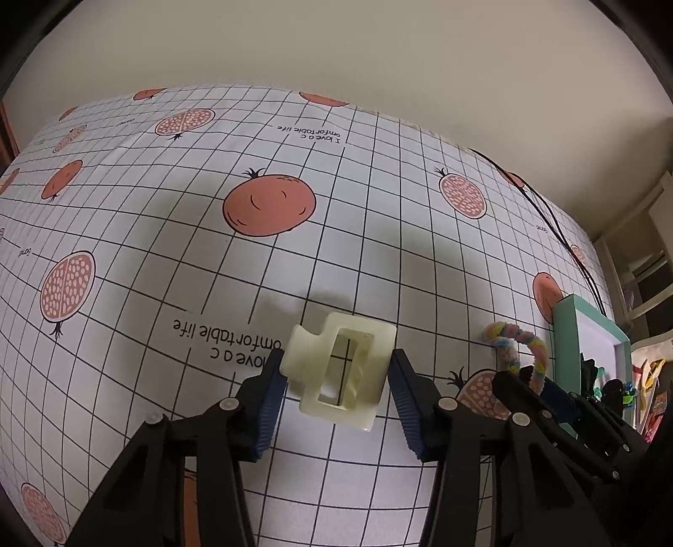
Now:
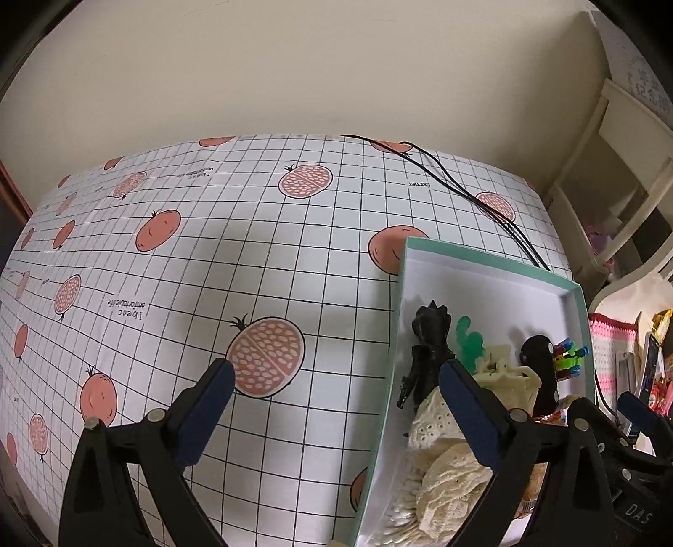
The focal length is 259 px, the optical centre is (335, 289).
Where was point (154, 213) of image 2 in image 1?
[252, 173]
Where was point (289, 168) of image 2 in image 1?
[441, 172]
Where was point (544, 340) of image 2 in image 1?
[619, 382]
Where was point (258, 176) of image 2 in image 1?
[409, 168]
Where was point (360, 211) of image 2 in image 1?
[518, 249]
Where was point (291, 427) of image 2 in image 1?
hidden
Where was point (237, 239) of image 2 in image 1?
[423, 256]
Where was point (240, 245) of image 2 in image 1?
[430, 265]
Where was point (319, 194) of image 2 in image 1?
[483, 218]
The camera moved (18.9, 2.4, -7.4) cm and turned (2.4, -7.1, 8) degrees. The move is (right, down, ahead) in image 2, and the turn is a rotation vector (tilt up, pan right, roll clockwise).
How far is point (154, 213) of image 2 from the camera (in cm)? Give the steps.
In image 1: (252, 173)
Lens distortion: too large to triangulate
Estimated depth ≈ 27.5 cm
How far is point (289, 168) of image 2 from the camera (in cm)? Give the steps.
In image 1: (441, 172)
Lens distortion: too large to triangulate
Estimated depth ≈ 31.1 cm
